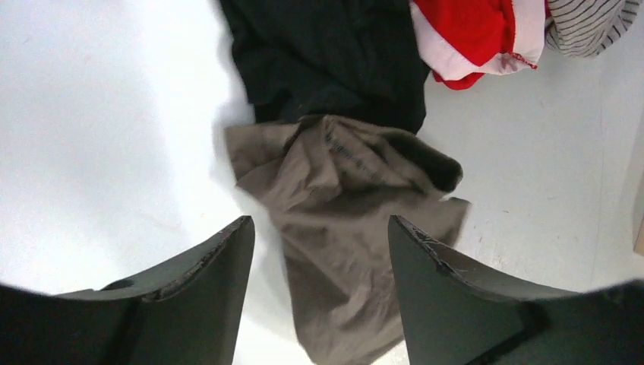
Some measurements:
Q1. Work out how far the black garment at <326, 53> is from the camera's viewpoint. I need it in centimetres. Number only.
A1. 21.2

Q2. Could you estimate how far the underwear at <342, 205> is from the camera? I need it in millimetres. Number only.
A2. 244

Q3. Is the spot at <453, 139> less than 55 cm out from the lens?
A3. Yes.

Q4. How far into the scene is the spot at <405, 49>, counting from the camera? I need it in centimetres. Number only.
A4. 21.7

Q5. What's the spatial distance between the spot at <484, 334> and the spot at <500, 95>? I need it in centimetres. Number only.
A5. 28.1

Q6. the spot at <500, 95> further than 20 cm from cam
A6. Yes.

